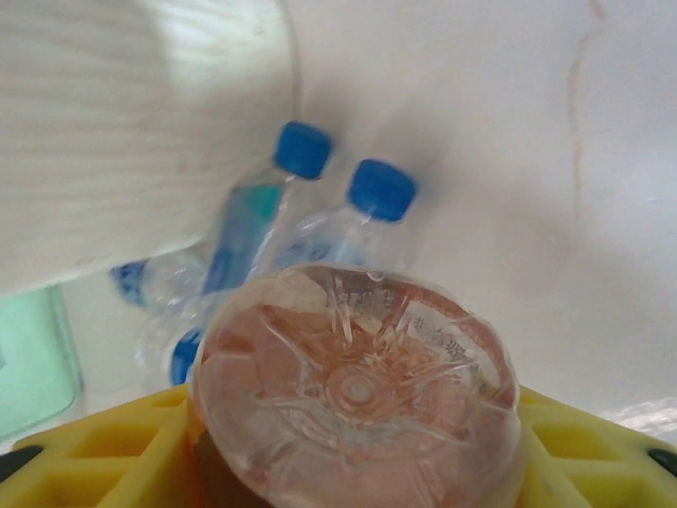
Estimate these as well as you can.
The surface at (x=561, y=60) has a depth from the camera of 174 millimetres.
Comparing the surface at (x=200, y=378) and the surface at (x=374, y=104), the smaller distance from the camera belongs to the surface at (x=200, y=378).
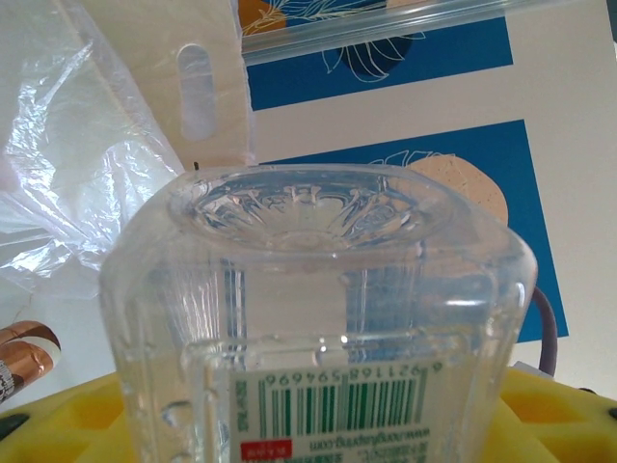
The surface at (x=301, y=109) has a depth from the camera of 769 millimetres.
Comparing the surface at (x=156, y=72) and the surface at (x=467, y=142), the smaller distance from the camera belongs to the surface at (x=156, y=72).
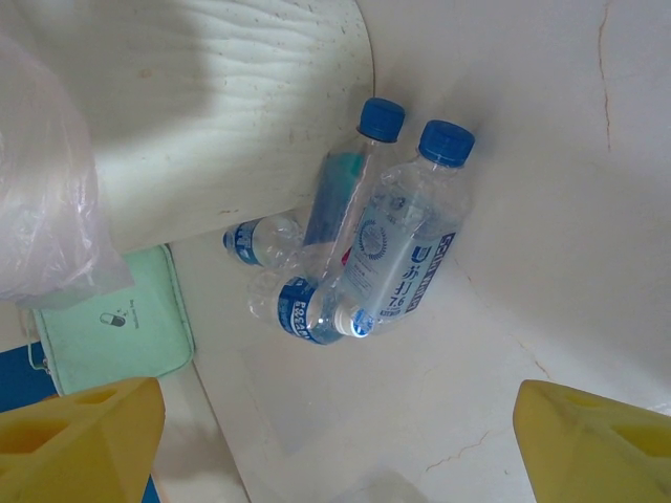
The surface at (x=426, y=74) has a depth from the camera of 293 millimetres.
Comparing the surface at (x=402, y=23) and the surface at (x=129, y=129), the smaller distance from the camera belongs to the surface at (x=129, y=129).
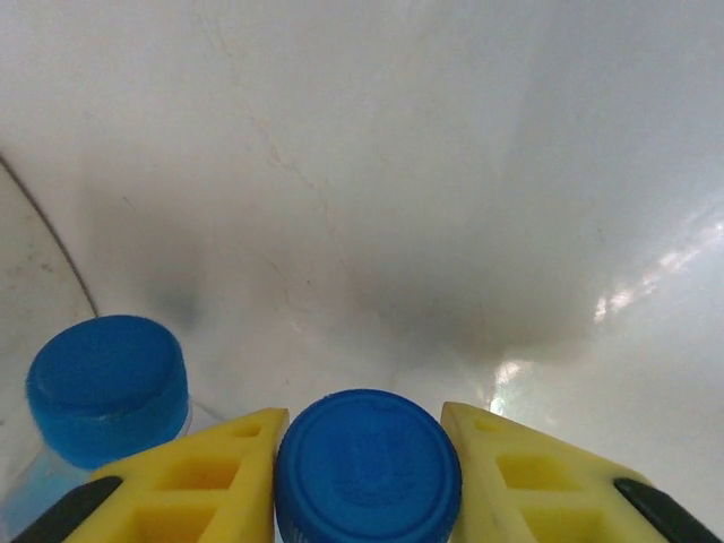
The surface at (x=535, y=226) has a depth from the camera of 77 millimetres.
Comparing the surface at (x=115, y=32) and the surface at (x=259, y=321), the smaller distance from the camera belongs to the surface at (x=115, y=32).
